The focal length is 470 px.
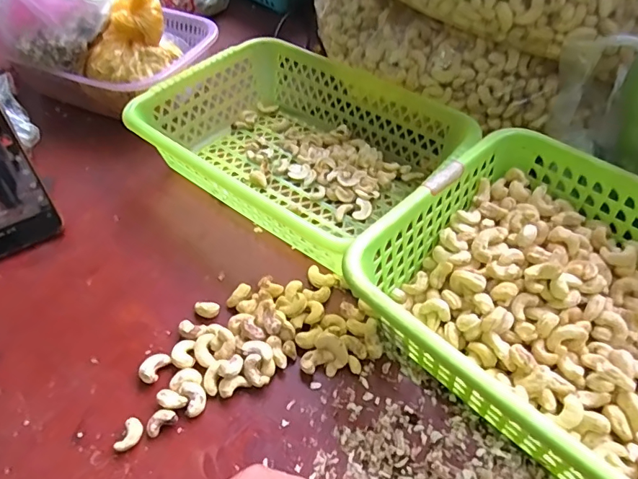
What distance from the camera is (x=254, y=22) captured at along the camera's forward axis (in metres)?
0.886

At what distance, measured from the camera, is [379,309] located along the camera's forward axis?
321 millimetres

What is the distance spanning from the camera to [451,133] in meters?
0.505

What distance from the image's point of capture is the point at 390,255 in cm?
38.9

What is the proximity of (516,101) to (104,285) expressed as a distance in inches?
18.49

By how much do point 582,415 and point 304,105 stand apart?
18.23 inches

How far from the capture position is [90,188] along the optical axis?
21.41 inches

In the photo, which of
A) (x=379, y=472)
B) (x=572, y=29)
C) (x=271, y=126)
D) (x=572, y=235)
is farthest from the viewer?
(x=271, y=126)

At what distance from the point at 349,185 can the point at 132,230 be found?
238mm

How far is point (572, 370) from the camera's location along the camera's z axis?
1.160 feet

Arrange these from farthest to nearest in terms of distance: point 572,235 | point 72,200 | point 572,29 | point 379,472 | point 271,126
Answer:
point 271,126 → point 72,200 → point 572,29 → point 572,235 → point 379,472

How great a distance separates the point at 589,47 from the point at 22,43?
626mm

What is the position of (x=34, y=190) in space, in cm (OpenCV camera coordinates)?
(-27.7, -4.7, 45.4)

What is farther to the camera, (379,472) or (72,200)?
(72,200)

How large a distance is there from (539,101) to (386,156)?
0.576 ft

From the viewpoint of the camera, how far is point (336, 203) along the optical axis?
20.27 inches

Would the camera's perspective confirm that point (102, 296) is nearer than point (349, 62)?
Yes

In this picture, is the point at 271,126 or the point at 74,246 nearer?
the point at 74,246

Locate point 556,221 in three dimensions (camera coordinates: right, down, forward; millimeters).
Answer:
(218, -16, 427)

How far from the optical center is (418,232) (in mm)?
409

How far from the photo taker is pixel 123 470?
33.3 cm

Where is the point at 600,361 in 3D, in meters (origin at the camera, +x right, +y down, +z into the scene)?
(0.213, 0.092, 0.353)

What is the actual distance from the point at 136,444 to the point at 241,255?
0.651 ft
